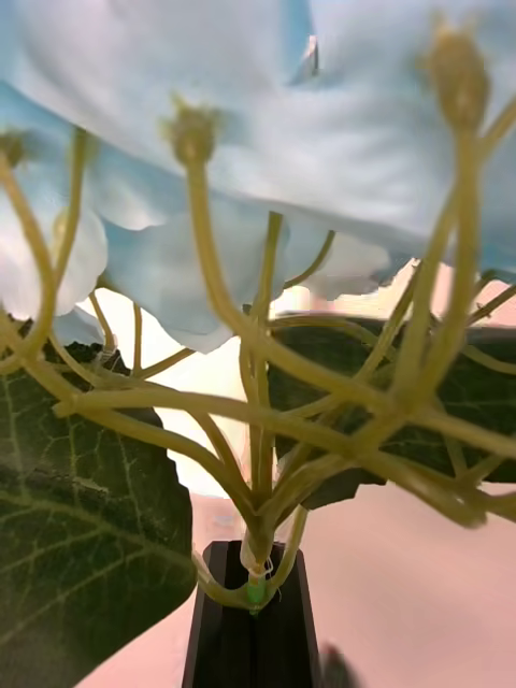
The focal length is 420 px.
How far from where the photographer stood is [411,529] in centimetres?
26.2

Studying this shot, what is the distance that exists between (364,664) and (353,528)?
9.7cm

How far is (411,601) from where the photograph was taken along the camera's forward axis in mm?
267

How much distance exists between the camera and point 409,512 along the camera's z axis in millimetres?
261

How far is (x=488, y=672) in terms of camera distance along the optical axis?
0.26 metres

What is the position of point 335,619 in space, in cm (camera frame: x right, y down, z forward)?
(5.4, 18.5, 28.0)

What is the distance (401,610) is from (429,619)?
0.02m

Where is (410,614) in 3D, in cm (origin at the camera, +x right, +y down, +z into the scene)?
(9.9, 17.4, 26.8)

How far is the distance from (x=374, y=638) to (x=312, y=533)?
0.08 m

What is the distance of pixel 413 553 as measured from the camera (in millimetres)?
263

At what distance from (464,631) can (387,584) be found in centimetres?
5.3

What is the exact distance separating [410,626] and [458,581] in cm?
4.5

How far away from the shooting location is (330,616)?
281 mm

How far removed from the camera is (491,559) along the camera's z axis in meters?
0.25

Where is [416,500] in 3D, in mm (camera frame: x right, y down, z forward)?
(100, 97, 260)

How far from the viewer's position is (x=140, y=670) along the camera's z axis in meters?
0.32

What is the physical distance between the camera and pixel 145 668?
1.048ft

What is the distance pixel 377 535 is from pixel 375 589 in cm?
3.7
